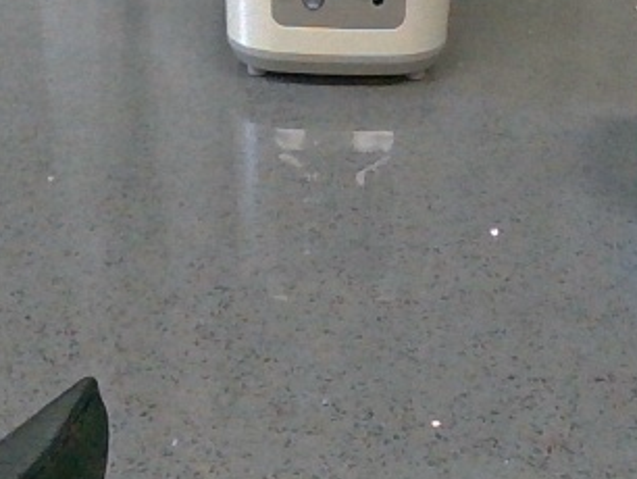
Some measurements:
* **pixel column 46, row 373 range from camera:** 32.5 centimetres
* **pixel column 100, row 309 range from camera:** 36.1 centimetres
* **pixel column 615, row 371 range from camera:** 32.7 centimetres
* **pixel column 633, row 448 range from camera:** 29.0 centimetres
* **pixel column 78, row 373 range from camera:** 32.5 centimetres
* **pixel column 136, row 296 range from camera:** 36.8 centimetres
